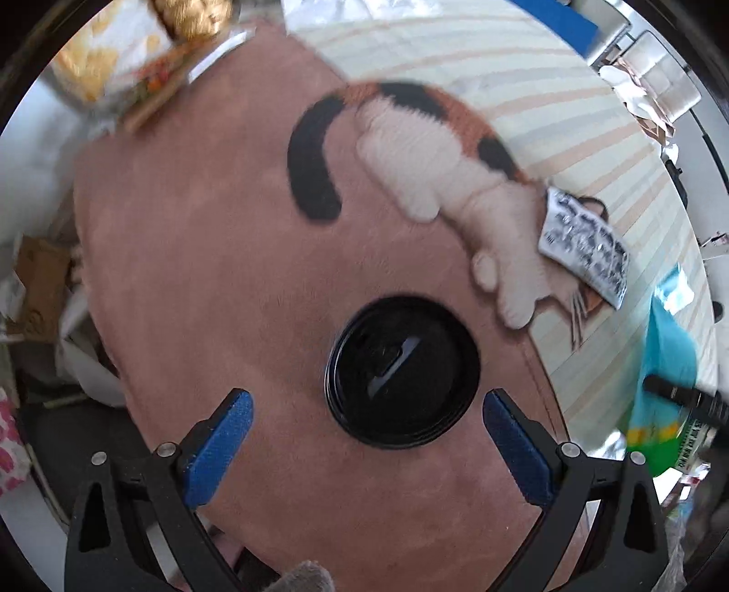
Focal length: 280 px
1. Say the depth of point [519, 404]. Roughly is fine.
around 0.20 m
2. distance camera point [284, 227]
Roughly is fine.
around 0.20 m
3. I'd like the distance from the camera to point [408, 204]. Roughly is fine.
around 0.20 m
